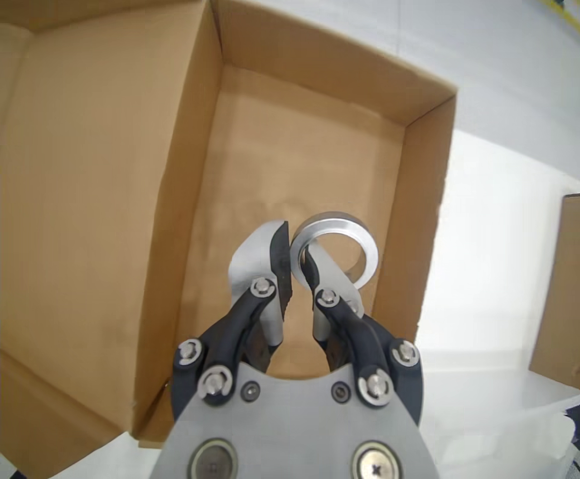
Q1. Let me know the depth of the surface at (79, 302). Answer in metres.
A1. Depth: 0.144 m.

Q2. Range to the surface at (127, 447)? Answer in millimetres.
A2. Roughly 209 mm from the viewpoint.

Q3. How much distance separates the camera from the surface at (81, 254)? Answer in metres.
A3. The surface at (81, 254) sits about 0.148 m away.

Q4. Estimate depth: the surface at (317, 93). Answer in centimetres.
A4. 21.2 cm, roughly.

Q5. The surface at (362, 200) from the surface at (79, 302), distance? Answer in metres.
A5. About 0.261 m.

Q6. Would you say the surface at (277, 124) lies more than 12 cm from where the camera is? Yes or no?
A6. Yes.

